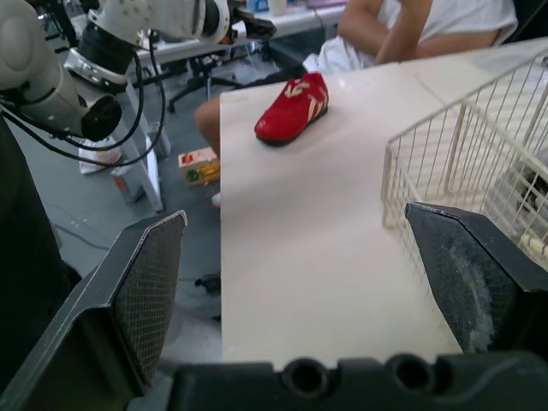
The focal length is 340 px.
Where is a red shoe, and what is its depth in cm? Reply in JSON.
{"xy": [301, 103], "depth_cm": 52.5}
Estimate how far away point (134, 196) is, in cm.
159.5
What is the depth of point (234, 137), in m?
0.566
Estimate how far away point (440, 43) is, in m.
0.864
